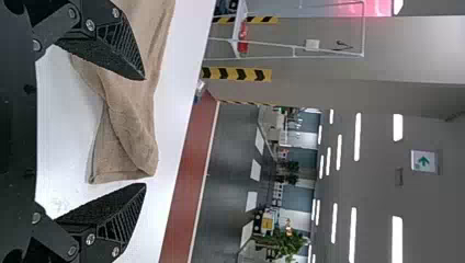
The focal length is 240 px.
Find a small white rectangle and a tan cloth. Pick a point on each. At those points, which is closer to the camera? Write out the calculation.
Small white rectangle: at (423, 158), depth ≈ 266.5 cm
Tan cloth: at (125, 161), depth ≈ 41.4 cm
Compare the depths: 41.4 < 266.5
Closer: tan cloth
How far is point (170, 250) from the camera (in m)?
2.46
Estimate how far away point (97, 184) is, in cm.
37.6
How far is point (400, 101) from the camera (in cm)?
237.5
